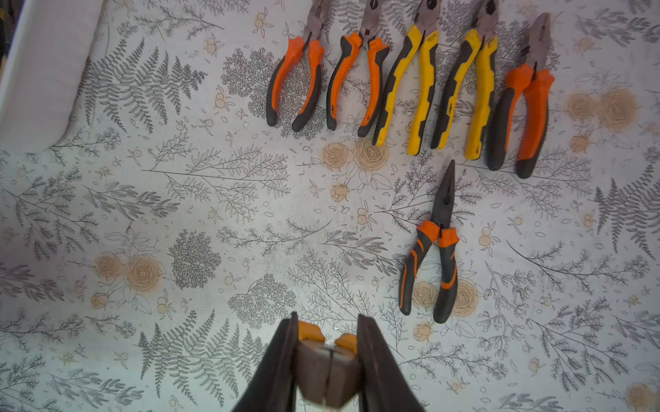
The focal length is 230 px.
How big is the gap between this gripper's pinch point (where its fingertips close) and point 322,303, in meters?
0.172

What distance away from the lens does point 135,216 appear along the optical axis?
10.40 inches

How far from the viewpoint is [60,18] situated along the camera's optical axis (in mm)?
228

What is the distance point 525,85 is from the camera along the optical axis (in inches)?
9.50

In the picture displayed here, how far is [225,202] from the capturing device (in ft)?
0.863

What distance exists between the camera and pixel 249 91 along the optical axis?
264 millimetres

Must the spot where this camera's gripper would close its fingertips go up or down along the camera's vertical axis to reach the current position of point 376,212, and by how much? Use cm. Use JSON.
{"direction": "up", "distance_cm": 4.0}

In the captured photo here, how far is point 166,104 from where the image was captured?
10.45 inches

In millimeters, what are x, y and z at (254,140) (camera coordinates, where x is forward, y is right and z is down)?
(264, -80, -65)

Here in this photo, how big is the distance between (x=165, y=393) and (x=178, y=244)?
15.6 centimetres

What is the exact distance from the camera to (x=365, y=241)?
25.9 cm

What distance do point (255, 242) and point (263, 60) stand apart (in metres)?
0.193

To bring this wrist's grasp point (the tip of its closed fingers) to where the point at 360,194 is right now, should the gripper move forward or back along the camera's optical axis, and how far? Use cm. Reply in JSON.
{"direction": "forward", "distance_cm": 16.5}

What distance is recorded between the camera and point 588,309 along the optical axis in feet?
0.843

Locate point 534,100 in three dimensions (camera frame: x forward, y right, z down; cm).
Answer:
(24.7, 22.4, -10.1)

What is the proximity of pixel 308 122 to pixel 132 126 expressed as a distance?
20.1cm

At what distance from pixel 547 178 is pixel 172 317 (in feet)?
1.463

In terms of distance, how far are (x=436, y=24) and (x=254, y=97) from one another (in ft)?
0.688

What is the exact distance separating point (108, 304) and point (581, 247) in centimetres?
53.6

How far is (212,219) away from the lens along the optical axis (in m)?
0.263

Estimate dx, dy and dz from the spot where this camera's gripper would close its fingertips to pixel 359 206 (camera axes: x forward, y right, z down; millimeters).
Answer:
(165, 39, -46)

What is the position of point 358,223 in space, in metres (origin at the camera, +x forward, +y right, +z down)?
(0.259, 0.038, 0.022)
